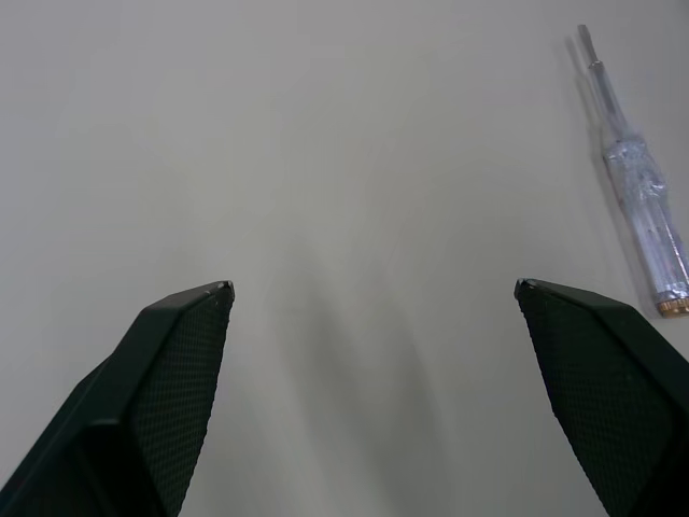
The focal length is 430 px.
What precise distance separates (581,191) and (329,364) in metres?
0.118

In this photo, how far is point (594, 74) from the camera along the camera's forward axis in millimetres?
179

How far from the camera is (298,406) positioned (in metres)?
0.140

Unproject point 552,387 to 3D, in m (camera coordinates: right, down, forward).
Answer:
(0.044, 0.026, 0.086)

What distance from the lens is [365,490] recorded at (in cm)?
13.0

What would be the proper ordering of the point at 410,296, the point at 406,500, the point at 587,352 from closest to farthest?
the point at 587,352, the point at 406,500, the point at 410,296

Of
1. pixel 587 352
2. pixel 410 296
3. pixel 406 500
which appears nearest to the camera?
pixel 587 352

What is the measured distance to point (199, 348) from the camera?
7.9cm

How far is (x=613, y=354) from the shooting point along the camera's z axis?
65mm

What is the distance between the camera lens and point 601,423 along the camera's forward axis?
0.069 metres

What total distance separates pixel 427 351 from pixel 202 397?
3.35 inches

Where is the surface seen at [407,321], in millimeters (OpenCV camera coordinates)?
(23, 22, 149)

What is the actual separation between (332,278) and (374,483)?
0.070 metres

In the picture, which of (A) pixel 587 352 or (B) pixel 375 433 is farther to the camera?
(B) pixel 375 433

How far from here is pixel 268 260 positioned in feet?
0.526

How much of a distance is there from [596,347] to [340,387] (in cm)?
9.0

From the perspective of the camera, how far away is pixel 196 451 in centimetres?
7.6

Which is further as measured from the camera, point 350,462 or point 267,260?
point 267,260

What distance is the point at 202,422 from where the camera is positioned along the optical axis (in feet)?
0.264

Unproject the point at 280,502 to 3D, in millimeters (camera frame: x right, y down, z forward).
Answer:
(-18, 73, 126)

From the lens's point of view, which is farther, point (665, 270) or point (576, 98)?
point (576, 98)

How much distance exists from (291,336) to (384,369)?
0.114ft
